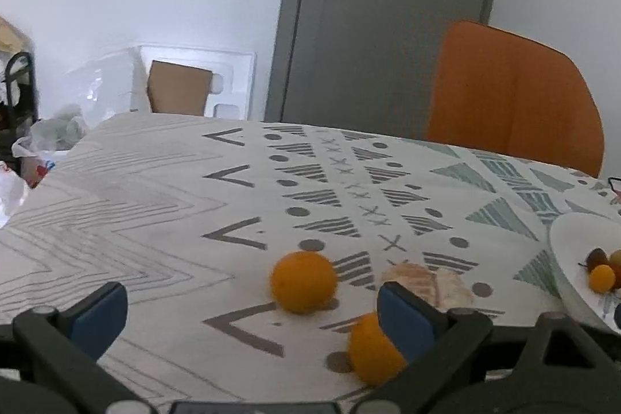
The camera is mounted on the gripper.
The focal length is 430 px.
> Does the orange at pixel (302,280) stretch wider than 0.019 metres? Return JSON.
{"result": true}
